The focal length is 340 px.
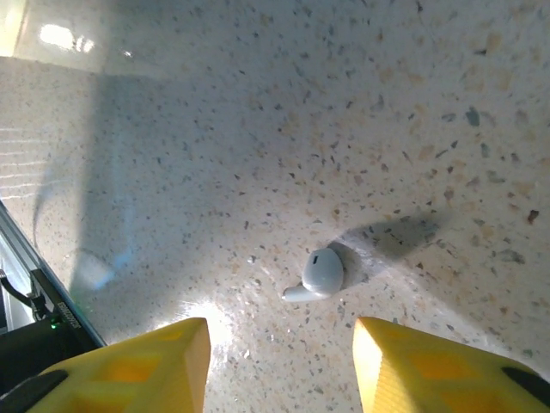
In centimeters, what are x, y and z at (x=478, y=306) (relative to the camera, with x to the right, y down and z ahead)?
(5.8, 2.8, 9.6)

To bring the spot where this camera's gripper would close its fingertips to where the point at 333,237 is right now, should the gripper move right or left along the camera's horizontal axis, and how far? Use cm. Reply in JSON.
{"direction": "right", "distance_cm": 2.0}

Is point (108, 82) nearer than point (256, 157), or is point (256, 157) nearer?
point (256, 157)

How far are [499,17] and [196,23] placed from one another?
0.120 m

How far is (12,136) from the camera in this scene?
0.375m

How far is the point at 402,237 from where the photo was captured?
0.351 feet

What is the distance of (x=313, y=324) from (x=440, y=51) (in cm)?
10.6

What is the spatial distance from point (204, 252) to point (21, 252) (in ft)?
1.334

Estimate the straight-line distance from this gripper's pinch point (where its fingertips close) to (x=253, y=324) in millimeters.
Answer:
73

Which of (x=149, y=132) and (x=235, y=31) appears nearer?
(x=235, y=31)

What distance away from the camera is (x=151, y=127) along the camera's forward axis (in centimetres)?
18.9

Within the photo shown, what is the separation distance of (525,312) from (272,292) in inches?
3.61

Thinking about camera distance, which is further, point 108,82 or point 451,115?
point 108,82

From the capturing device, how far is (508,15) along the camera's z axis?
80 millimetres

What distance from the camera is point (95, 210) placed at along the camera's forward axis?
26.1cm

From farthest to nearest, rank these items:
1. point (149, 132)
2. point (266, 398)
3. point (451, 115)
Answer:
point (149, 132), point (266, 398), point (451, 115)

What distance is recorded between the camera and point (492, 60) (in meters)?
0.084

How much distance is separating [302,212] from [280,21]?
0.233ft

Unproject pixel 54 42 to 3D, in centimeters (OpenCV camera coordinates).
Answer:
(-17.0, -12.8, 25.5)

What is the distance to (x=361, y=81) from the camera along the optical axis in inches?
4.21

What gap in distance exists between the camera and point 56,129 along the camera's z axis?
0.937ft

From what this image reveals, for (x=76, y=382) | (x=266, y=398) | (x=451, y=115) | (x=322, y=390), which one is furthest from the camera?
(x=266, y=398)

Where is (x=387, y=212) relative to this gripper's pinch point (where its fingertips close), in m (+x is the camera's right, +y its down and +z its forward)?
(0.035, -0.034, 0.016)

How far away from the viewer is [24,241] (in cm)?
42.3

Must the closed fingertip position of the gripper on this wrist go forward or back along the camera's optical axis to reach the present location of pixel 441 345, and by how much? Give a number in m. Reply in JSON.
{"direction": "back", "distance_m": 0.021}

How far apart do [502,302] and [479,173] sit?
0.036 metres

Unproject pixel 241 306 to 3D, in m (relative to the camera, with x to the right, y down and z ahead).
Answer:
(-0.017, 0.048, 0.166)
